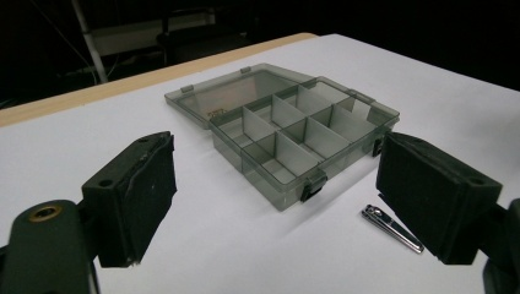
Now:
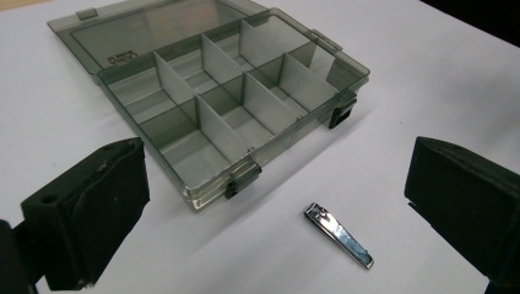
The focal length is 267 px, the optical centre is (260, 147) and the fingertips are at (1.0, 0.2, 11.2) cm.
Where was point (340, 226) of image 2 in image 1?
[391, 219]
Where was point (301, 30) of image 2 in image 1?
[342, 89]
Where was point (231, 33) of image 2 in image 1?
[291, 94]
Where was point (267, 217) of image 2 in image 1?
[334, 215]
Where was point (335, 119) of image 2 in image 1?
[377, 149]
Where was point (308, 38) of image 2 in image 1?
[348, 94]
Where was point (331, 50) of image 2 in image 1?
[367, 101]
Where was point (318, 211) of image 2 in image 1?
[372, 209]
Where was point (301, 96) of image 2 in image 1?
[347, 134]
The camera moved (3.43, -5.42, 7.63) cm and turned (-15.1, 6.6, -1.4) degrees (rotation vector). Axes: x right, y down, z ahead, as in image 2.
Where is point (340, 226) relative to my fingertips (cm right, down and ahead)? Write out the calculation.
Same point in image 1: (391, 219)
Lens distortion: small
Corrected for the turn = (391, 219) rotated by (15.1, -6.6, 1.4) degrees = (350, 148)
Shift in y = 148 - 226 = -78 px
Pixels from centre = 148 - 147 = 1 px
Depth = (focal length * move down - pixels from centre * move ahead) / shift = (267 * (-5.42) - 1 * 7.63) / (-78) = (-1447.14 - 7.63) / (-78) = -1454.77 / (-78) = 18.7 cm
Right of the camera = (x - centre x) * depth / focal length = (340 - 260) * 18.7 / 267 = 5.6 cm
Down from the camera = (y - centre y) * depth / focal length = (226 - 147) * 18.7 / 267 = 5.5 cm
Offset = (right, down, depth) - fingertips = (5.6, 5.5, 18.7) - (1.0, 0.2, 11.2) = (4.6, 5.3, 7.5) cm
Would closing now pinch that exact spot? no
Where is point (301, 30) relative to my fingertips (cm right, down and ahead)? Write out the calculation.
Same point in image 1: (342, 89)
Lens distortion: small
Corrected for the turn = (342, 89) rotated by (15.1, -6.6, 1.4) degrees = (318, 14)
Shift in x = 318 - 301 = 17 px
Pixels from centre = 318 - 260 = 58 px
Depth = (focal length * move right - pixels from centre * move ahead) / shift = (267 * 3.43 - 58 * 7.63) / 17 = (915.81 - 442.54) / 17 = 473.27 / 17 = 27.8 cm
Right of the camera = (x - centre x) * depth / focal length = (301 - 260) * 27.8 / 267 = 4.3 cm
Down from the camera = (y - centre y) * depth / focal length = (30 - 147) * 27.8 / 267 = -12.2 cm
Offset = (right, down, depth) - fingertips = (4.3, -12.2, 27.8) - (1.0, 0.2, 11.2) = (3.3, -12.4, 16.6) cm
Would closing now pinch that exact spot? no
